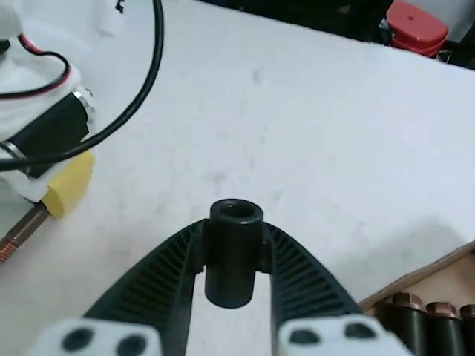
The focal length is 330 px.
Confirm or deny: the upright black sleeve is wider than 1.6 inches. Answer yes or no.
no
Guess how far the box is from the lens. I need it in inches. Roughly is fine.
approx. 9 inches
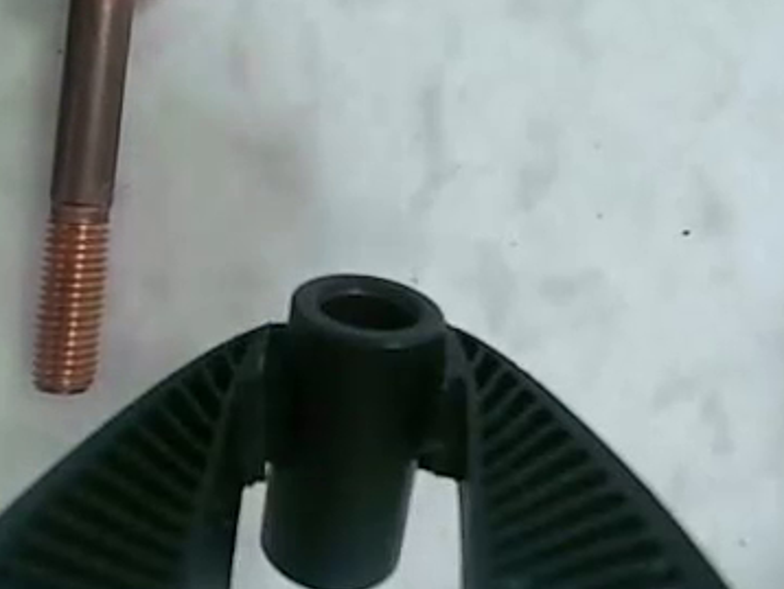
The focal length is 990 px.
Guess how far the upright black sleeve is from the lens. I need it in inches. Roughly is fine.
approx. 5 inches
